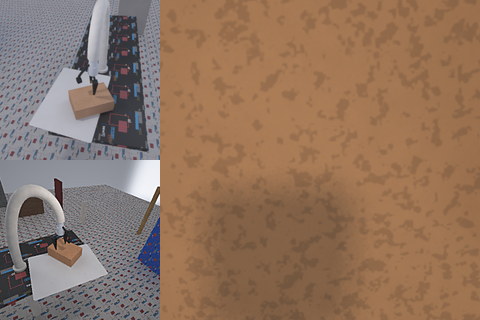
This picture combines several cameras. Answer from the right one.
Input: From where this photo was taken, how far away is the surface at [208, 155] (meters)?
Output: 0.109 meters
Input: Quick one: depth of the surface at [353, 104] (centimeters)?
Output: 10.8 centimeters
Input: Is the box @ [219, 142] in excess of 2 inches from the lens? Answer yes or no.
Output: yes
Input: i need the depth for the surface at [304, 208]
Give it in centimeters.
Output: 11.6 centimeters
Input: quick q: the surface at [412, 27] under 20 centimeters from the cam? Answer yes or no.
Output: yes
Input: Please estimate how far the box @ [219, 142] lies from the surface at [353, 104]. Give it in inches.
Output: 1.3 inches
